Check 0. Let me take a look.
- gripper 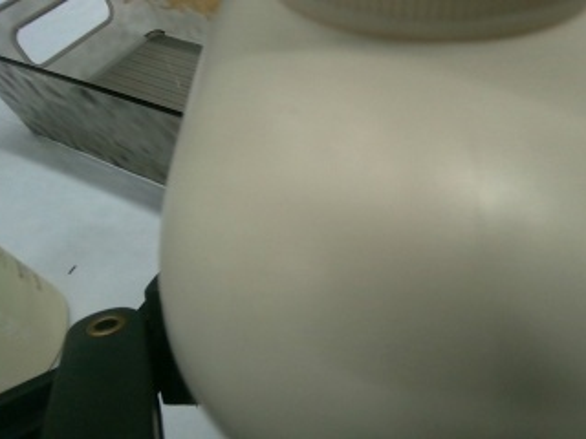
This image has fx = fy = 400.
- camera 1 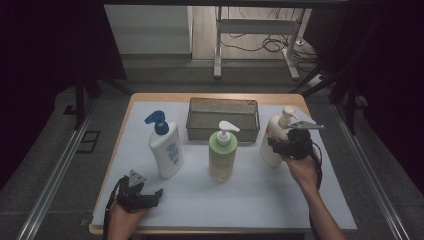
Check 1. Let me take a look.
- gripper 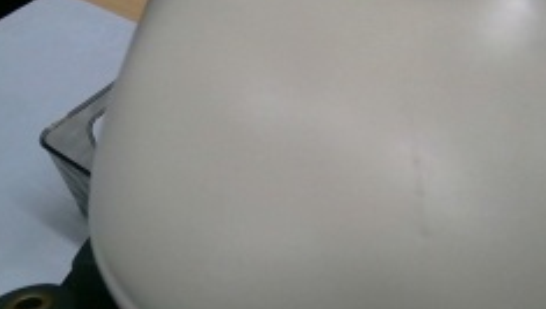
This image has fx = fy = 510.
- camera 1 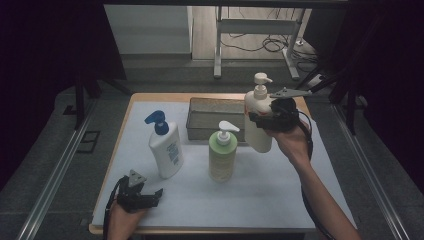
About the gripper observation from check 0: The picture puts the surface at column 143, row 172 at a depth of 27.2 cm.
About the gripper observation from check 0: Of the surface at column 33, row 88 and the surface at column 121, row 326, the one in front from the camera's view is the surface at column 121, row 326.
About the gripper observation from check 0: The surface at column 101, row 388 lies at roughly 5.7 cm from the camera.
